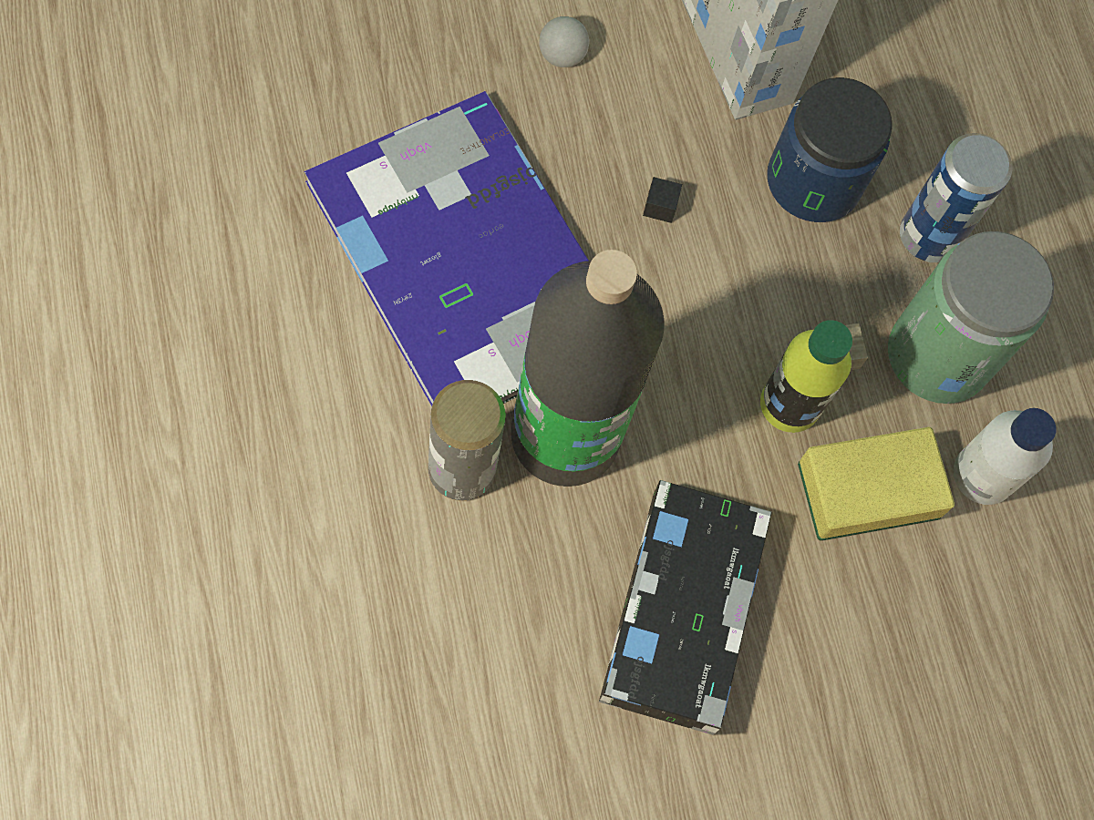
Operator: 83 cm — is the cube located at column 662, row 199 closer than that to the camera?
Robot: Nope
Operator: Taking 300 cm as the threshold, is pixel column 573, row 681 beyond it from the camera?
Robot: Nope
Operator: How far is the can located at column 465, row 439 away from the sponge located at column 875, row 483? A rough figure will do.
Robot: 34 cm
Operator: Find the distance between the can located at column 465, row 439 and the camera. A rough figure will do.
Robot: 118 cm
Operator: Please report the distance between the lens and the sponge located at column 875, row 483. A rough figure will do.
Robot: 129 cm
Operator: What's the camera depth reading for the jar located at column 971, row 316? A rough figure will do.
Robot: 122 cm
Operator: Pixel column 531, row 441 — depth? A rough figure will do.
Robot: 125 cm
